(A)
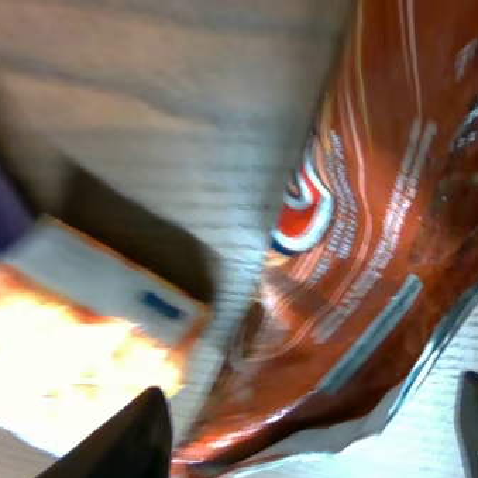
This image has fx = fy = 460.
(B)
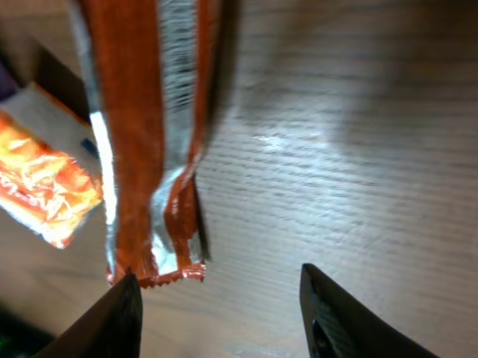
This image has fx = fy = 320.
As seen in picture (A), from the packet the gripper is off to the left.
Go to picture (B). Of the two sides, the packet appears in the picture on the left.
